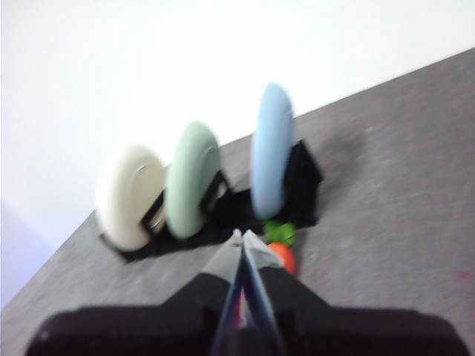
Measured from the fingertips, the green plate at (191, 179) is three hundred seventy millimetres away.
